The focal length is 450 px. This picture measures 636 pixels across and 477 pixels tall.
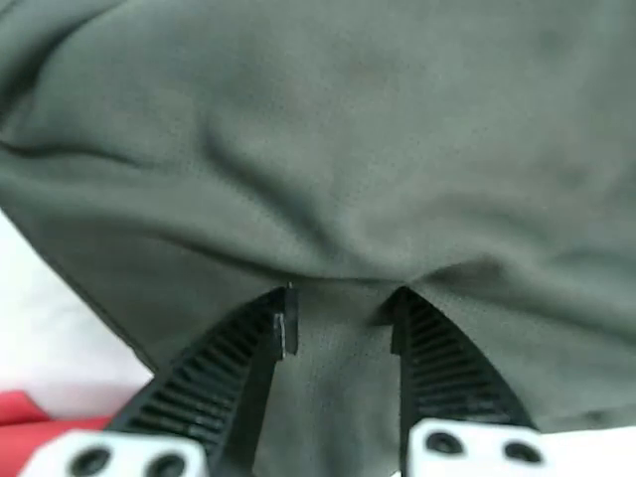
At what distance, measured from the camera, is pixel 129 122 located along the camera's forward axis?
0.374 ft

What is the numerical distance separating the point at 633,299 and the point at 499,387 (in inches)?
2.82

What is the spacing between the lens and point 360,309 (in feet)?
0.44

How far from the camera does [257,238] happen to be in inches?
4.78

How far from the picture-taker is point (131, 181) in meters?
0.12

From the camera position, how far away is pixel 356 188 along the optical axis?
12.0cm

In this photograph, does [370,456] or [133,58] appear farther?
[370,456]

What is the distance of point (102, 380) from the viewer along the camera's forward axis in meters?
0.14

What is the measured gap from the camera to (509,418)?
81mm

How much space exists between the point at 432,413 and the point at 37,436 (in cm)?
11.6

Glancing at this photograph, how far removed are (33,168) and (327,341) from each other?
9.3 cm

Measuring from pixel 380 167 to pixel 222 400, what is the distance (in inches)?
2.76

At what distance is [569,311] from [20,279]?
0.16 meters

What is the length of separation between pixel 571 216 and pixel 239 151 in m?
0.10

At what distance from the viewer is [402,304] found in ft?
0.40

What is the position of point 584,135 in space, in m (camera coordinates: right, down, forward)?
(0.075, -0.029, 0.126)

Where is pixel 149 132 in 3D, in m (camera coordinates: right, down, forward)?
(-0.043, -0.027, 0.115)

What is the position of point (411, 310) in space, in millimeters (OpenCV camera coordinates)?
(25, 18, 116)

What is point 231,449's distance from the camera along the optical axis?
82 millimetres
